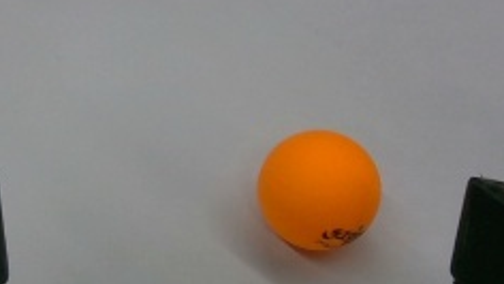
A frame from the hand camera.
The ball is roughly 38 mm across.
